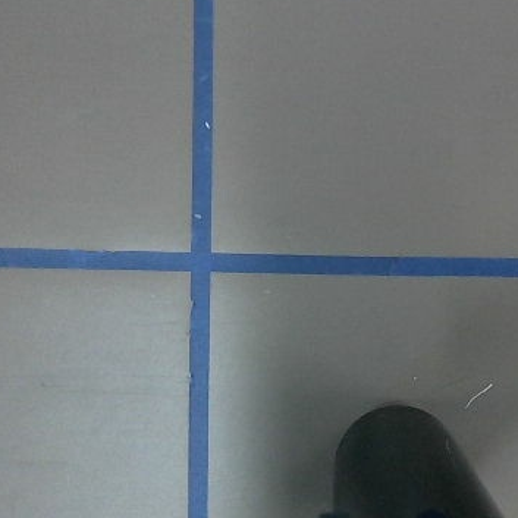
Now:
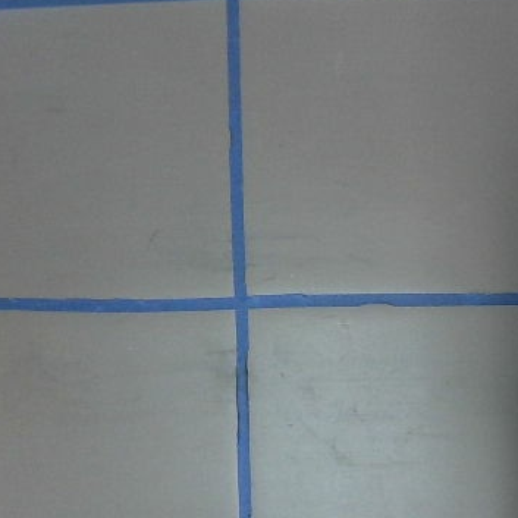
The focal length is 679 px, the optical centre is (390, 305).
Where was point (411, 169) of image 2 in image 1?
out of view
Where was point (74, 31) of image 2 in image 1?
out of view
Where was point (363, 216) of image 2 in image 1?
out of view
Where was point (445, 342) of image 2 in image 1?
[43, 322]
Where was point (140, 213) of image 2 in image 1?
out of view
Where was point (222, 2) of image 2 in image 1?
out of view
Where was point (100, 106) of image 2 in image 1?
out of view
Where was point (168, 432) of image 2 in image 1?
out of view
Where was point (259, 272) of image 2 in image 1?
out of view
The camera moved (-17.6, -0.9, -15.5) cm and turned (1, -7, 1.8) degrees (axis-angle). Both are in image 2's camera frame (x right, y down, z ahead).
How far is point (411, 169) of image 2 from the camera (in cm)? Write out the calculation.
In image 1: out of view, so can't triangulate
Depth: about 51.6 cm
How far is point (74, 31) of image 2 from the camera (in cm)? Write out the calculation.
In image 1: out of view, so can't triangulate
Depth: about 52.9 cm
